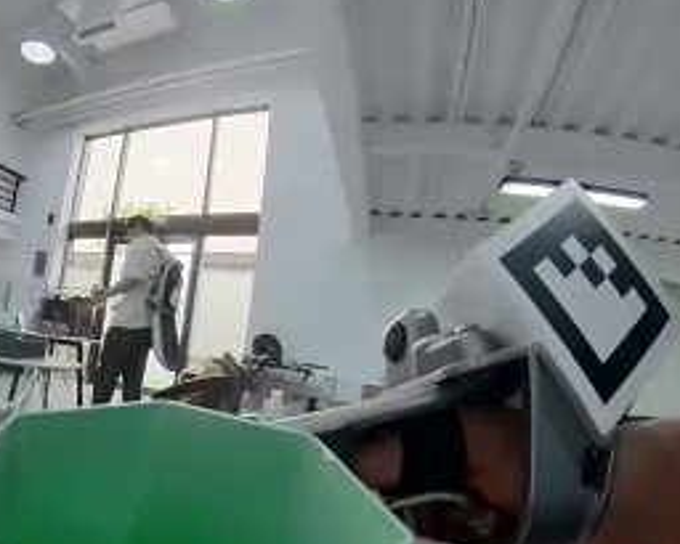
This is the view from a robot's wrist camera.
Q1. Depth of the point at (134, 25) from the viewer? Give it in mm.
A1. 4460 mm.

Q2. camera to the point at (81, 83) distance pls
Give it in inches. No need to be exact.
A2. 200 in.

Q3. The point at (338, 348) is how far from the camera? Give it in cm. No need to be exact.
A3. 449 cm.

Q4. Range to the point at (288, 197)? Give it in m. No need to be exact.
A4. 4.87 m.

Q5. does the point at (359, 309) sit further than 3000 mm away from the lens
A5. Yes.

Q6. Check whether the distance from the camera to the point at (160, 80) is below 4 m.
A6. No.

